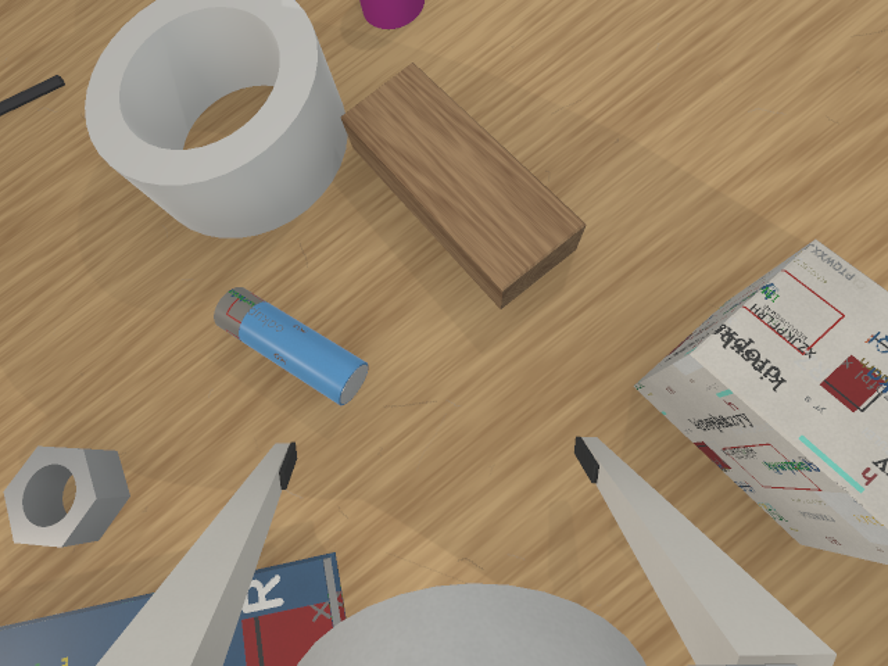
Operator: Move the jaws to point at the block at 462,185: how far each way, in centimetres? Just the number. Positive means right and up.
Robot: 1.4, 8.7
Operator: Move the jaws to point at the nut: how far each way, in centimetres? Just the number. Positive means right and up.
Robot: -16.8, -4.2
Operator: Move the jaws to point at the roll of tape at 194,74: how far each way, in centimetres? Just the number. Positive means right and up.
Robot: -11.9, 13.9
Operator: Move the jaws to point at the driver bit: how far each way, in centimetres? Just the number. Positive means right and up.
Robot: -24.3, 13.0
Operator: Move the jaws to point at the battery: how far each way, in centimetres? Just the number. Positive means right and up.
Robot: -5.7, 2.4
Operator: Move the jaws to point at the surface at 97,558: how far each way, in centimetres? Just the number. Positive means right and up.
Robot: -14.4, -6.7
